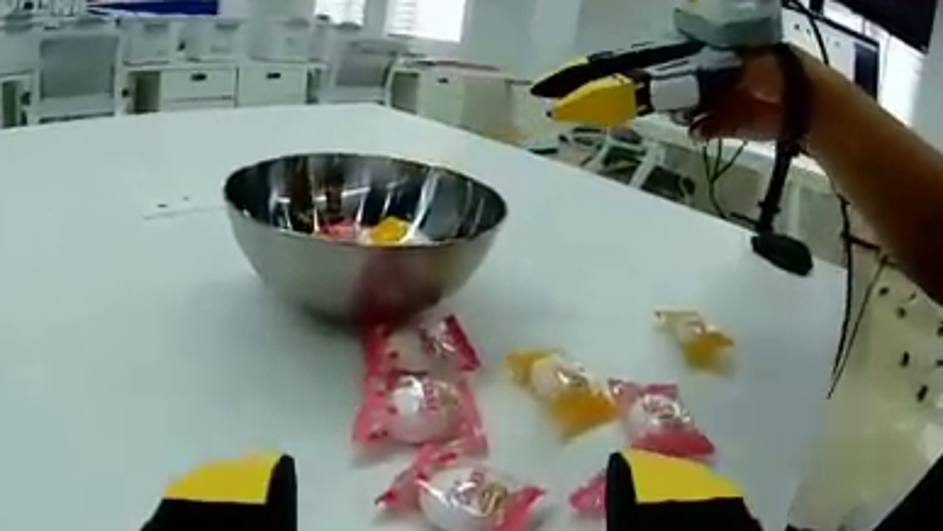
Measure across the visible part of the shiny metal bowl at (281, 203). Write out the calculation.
Actual size ≈ 15.6 cm
Edges: (237, 237), (493, 237)
Size in the image = 493 − 237 = 256 px
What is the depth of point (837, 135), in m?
0.303
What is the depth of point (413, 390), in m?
0.263
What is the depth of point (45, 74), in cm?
161.3
